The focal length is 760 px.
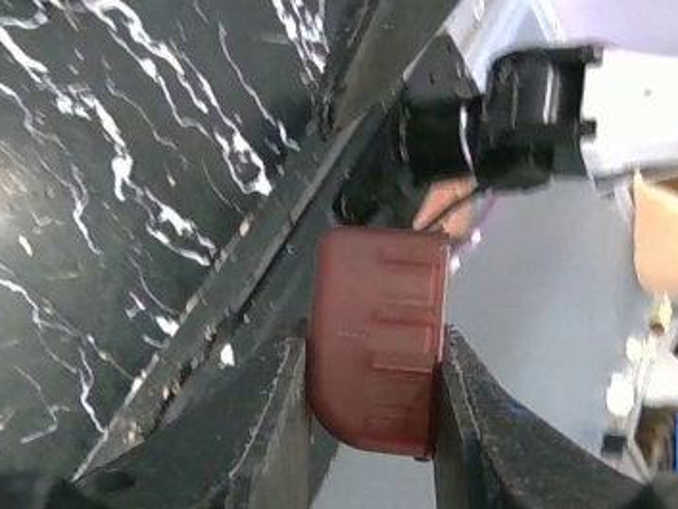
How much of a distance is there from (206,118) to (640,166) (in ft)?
0.861

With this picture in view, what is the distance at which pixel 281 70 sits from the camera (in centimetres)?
47.0

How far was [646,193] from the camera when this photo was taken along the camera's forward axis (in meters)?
0.926

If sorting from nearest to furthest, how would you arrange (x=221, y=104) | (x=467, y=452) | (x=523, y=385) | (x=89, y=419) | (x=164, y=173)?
(x=467, y=452), (x=89, y=419), (x=164, y=173), (x=221, y=104), (x=523, y=385)

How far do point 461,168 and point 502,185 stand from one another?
0.125ft

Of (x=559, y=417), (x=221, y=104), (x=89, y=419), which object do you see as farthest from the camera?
(x=559, y=417)

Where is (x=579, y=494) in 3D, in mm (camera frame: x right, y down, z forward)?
(23, 23, 70)

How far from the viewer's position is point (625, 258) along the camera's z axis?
2.941 ft

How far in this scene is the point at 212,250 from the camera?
428 millimetres

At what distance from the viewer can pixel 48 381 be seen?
1.164ft

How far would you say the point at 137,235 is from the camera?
392 mm

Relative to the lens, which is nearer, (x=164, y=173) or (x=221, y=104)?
(x=164, y=173)

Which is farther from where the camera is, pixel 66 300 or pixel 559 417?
pixel 559 417

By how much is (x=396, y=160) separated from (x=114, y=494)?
1.585ft

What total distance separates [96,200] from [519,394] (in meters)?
0.454

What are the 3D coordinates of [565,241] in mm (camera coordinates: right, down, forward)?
(235, -14, 769)

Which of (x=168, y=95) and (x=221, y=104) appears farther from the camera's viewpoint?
(x=221, y=104)

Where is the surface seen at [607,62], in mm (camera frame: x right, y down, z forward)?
(164, -117, 447)

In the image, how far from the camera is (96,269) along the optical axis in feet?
1.229

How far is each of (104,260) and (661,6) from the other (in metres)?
0.594

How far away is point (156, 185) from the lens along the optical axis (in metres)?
0.401

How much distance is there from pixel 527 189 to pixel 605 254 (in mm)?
399

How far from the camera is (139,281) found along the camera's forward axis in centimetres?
39.2
